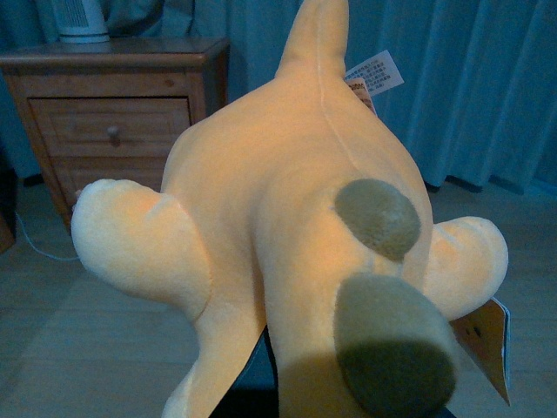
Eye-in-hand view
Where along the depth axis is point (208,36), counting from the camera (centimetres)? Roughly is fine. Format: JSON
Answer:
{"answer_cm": 103}
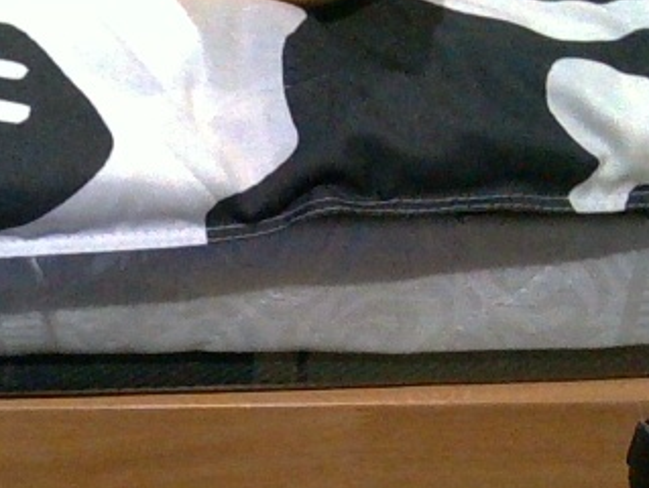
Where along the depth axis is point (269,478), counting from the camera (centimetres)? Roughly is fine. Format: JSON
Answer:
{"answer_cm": 30}
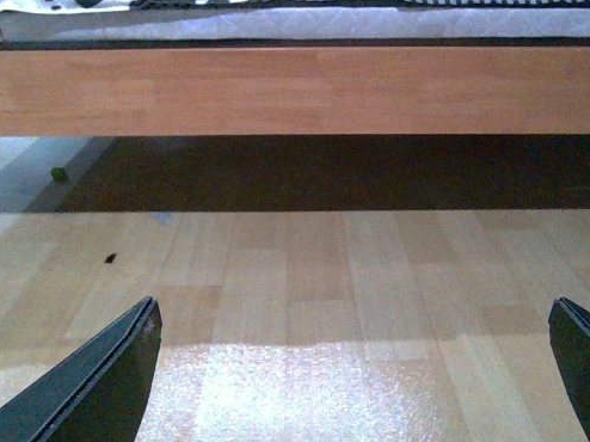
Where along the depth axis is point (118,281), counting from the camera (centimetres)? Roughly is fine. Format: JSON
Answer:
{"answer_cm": 96}
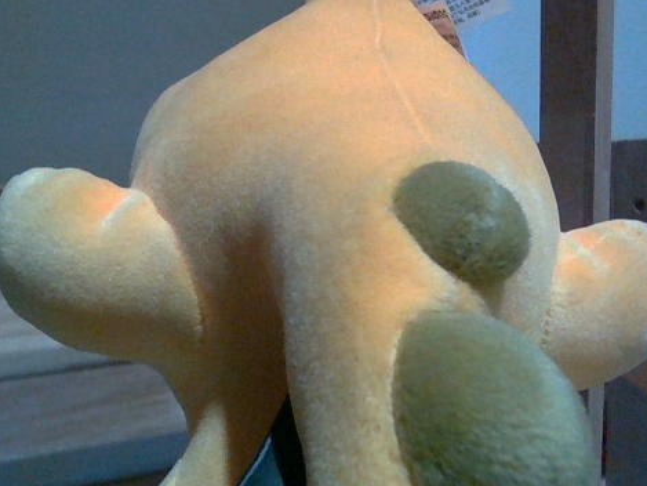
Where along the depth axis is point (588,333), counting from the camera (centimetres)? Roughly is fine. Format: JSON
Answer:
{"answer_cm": 14}
